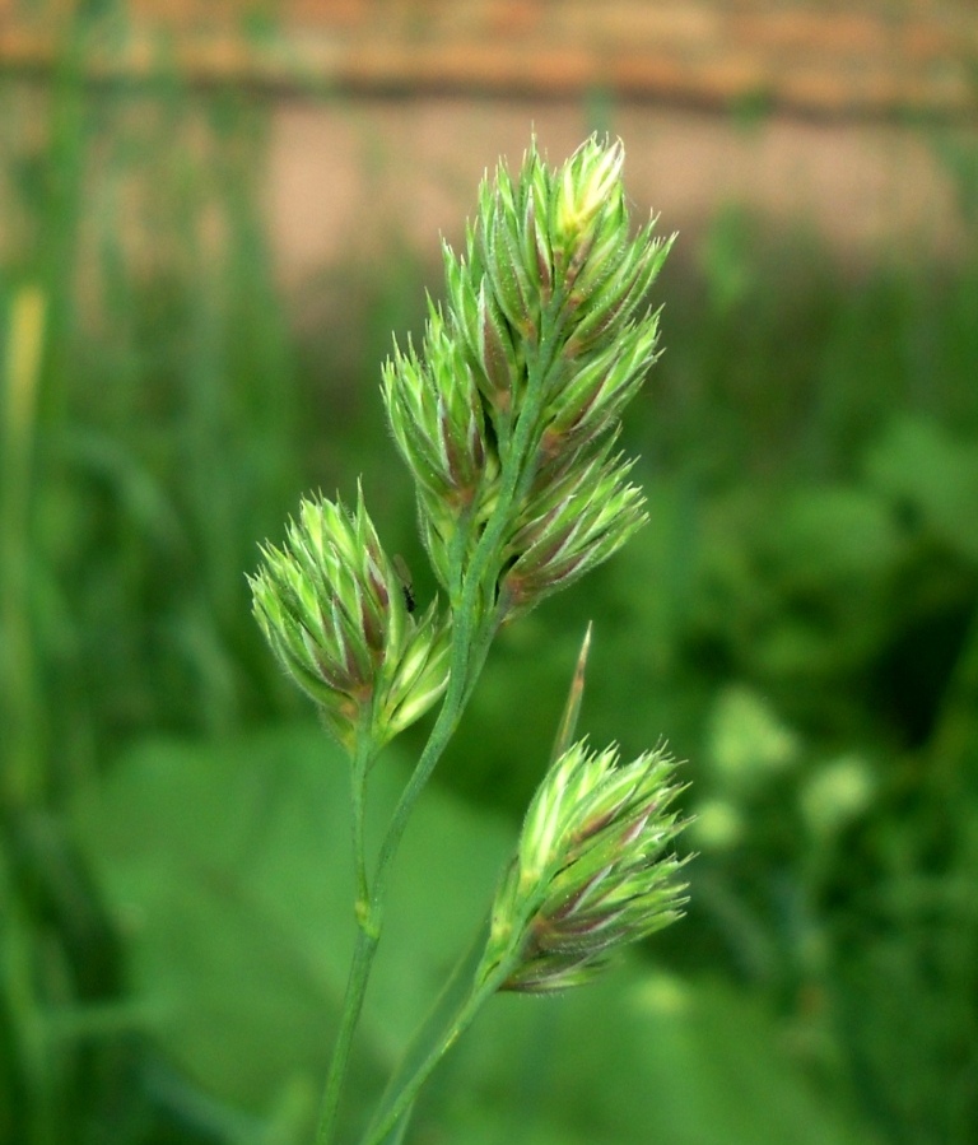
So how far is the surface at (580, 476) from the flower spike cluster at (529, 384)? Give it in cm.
Close to 0.9 cm.
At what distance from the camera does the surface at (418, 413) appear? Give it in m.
The depth is 0.146 m.
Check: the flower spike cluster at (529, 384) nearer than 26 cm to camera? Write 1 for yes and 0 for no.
1
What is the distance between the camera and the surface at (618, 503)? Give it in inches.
Maybe 5.8 in.
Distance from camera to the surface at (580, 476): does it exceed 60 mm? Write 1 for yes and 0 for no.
1
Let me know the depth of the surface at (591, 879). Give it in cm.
14.4 cm, roughly.
